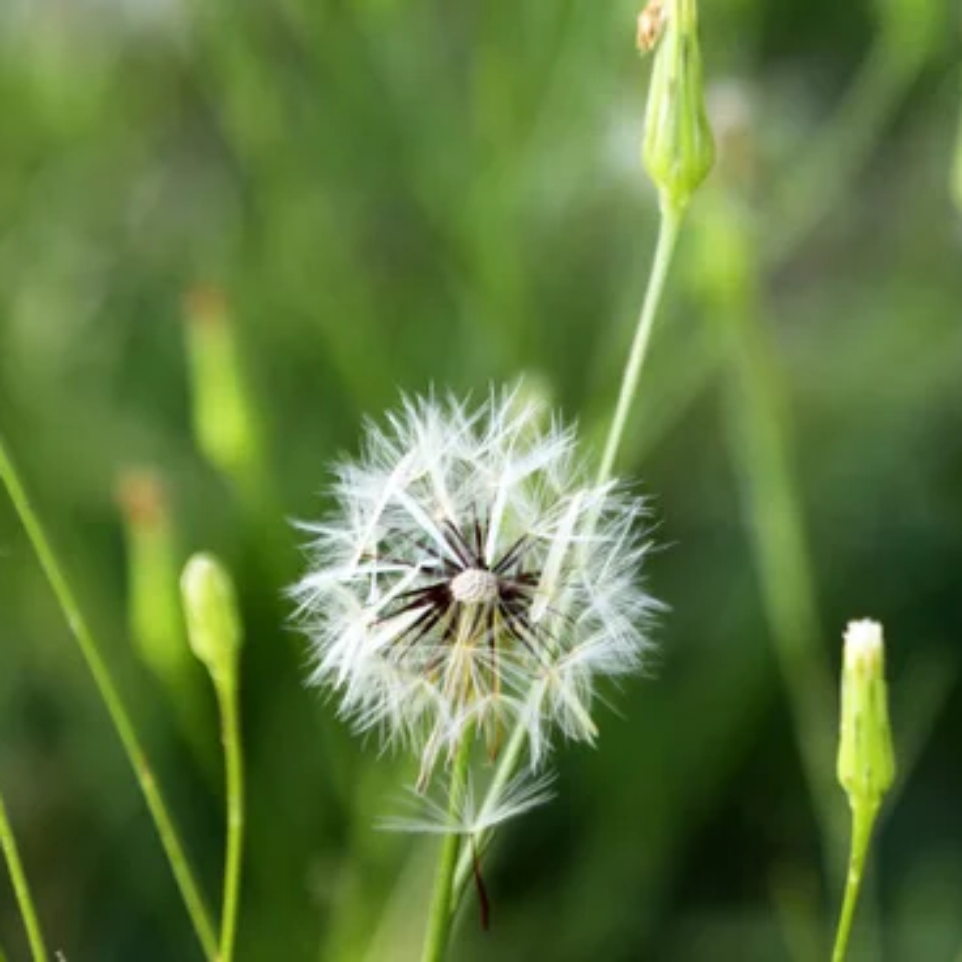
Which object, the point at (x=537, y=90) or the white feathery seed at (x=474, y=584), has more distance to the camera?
The point at (x=537, y=90).
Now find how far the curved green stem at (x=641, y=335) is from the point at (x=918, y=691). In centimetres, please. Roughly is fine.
Approx. 19 centimetres.
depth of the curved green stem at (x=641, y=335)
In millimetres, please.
Approx. 209 millimetres.
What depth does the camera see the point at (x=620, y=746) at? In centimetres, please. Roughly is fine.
Approx. 37 centimetres.
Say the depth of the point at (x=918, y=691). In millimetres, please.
Approx. 394 millimetres.
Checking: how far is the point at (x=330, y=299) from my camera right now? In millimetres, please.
Approx. 347 millimetres.
